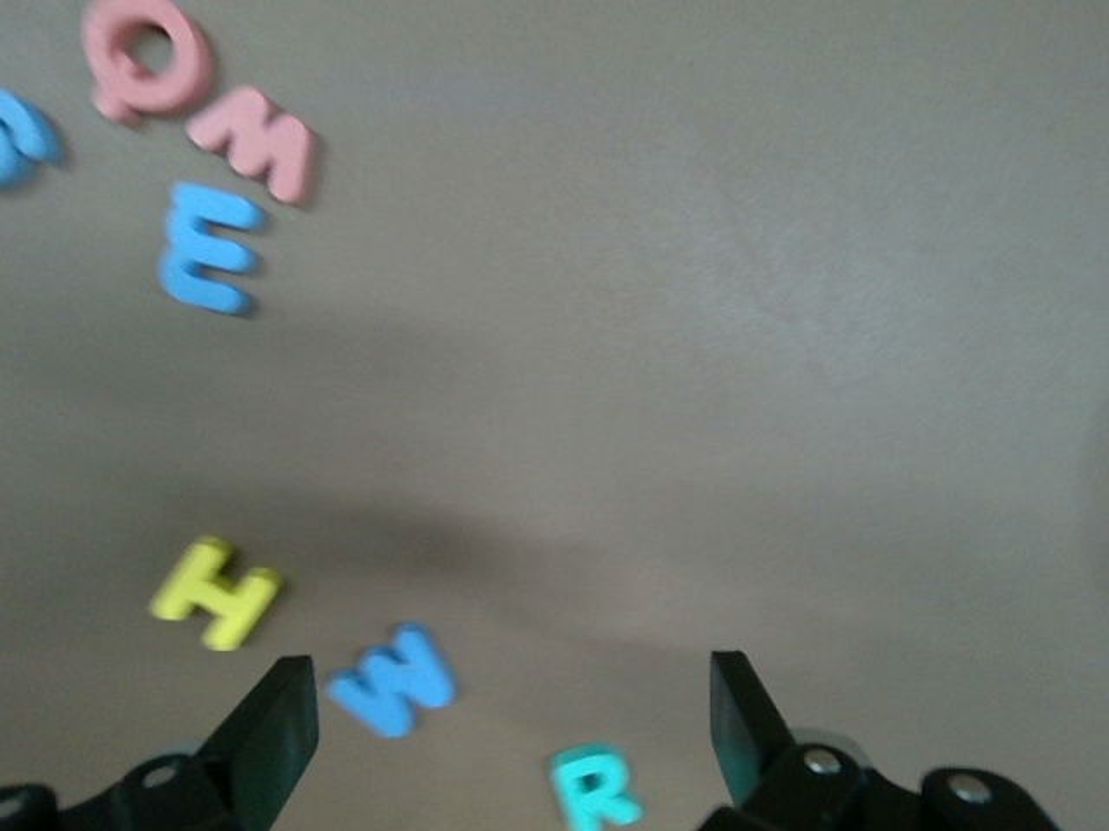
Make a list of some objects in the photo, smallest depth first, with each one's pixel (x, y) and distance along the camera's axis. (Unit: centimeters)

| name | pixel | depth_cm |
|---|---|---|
| pink letter Q | [123, 90] | 20.1 |
| pink letter M | [239, 123] | 20.7 |
| blue foam letter | [191, 246] | 21.2 |
| yellow letter H | [196, 580] | 22.8 |
| blue foam letter | [378, 693] | 24.2 |
| blue foam letter | [590, 781] | 25.9 |

